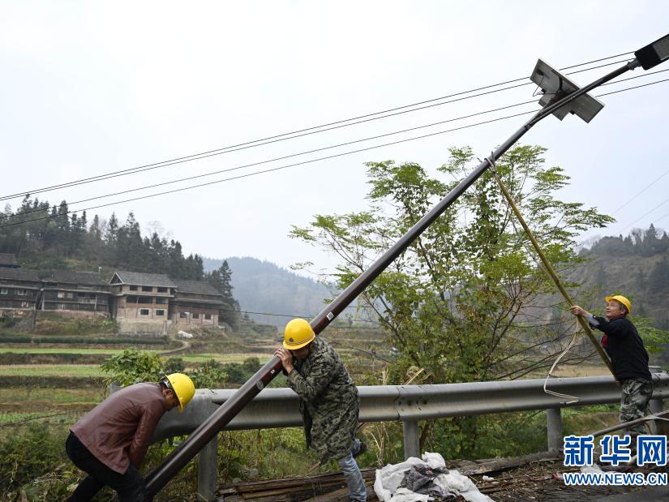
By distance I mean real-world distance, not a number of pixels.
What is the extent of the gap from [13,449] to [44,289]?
5260 centimetres

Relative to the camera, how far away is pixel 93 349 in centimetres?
4550

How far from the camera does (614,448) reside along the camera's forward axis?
5329 mm

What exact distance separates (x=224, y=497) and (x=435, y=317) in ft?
20.1

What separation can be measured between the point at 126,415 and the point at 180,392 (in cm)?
40

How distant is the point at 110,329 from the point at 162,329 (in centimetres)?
554

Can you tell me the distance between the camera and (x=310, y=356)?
4012 mm

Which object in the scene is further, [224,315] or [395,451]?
[224,315]

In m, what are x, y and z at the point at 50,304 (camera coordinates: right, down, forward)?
(-30.87, 5.83, 49.69)

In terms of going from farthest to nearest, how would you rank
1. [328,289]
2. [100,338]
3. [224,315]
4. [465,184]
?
1. [224,315]
2. [100,338]
3. [328,289]
4. [465,184]

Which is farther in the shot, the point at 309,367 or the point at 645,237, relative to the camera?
the point at 645,237

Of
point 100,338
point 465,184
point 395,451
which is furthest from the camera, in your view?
point 100,338

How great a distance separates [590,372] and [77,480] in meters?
27.0

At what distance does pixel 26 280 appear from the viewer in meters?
48.0

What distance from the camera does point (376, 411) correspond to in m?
4.41

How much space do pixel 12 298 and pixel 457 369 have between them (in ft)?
175

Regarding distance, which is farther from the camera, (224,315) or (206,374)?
(224,315)

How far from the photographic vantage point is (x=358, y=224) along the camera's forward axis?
11091 mm

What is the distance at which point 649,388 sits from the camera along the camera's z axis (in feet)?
18.0

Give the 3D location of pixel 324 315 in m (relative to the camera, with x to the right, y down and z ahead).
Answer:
(-0.09, 0.58, 4.19)

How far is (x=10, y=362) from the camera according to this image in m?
40.2

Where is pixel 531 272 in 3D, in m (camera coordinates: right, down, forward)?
(3.81, 0.41, 9.00)

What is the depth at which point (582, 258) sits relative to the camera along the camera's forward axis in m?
10.1
